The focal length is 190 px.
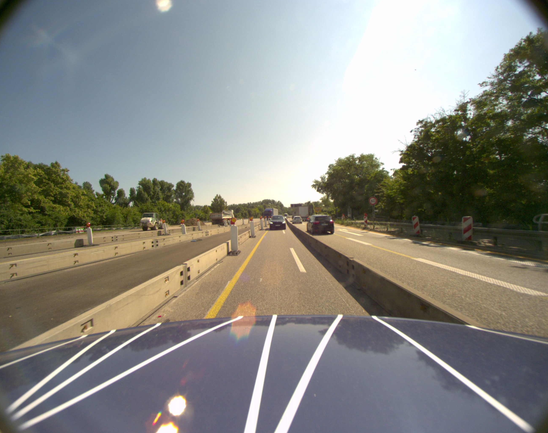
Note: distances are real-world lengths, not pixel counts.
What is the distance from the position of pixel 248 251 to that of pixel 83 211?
111 feet

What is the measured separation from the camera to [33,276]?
587 centimetres

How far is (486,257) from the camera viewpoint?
6890mm

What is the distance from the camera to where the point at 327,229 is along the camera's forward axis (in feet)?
44.8

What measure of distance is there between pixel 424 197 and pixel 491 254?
12522mm

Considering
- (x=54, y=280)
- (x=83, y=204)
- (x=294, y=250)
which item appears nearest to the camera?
(x=54, y=280)

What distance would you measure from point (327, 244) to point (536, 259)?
7.22 m

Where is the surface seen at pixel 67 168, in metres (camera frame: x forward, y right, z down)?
(29.34, -30.92, -7.12)

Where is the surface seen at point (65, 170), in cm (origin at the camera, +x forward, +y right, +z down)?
(2870, -3061, -674)

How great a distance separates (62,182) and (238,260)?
35.7m

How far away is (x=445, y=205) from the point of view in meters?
15.7

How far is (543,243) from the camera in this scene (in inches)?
234

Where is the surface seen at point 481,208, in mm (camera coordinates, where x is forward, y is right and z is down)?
(12920, 14025, -553)

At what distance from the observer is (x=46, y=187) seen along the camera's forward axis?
87.5ft

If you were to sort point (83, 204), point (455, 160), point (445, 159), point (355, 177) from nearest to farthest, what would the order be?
point (455, 160) → point (445, 159) → point (83, 204) → point (355, 177)

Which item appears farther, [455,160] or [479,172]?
[455,160]

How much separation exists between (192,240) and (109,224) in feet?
106

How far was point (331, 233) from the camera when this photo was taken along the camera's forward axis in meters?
13.5

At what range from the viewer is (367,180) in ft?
145

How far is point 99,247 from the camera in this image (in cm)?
1293

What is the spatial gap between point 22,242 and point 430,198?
35689 mm

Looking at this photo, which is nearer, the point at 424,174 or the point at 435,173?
the point at 435,173

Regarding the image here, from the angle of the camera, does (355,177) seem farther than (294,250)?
Yes
